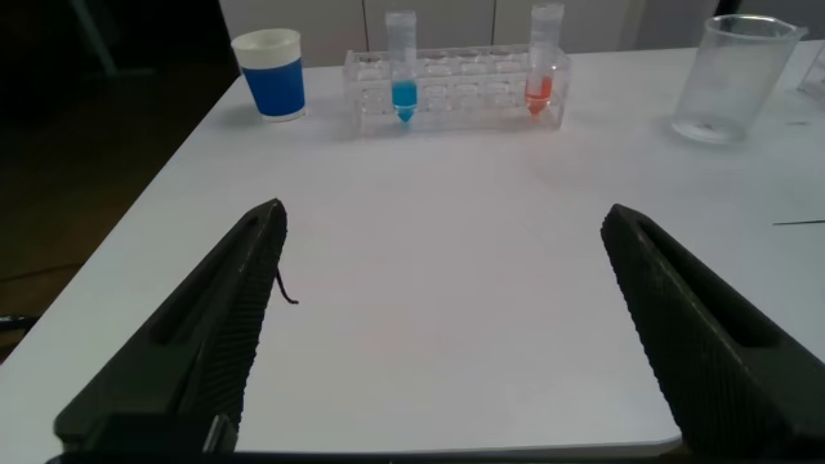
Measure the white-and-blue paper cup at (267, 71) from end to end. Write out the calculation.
Physical span ≈ 10.7 cm
Edges: (264, 29), (271, 121)
Span in the image = √((271 - 264)² + (121 - 29)²) = 92 px
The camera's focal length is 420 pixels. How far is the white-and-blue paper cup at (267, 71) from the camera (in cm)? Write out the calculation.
Depth = focal length · physical span / span in the image = 420 · 10.7 / 92 = 48.8 cm
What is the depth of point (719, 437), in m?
0.071
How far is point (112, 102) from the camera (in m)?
2.520
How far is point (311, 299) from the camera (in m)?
0.295
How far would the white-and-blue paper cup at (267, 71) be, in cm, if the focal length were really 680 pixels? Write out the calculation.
Depth = focal length · physical span / span in the image = 680 · 10.7 / 92 = 79.1 cm
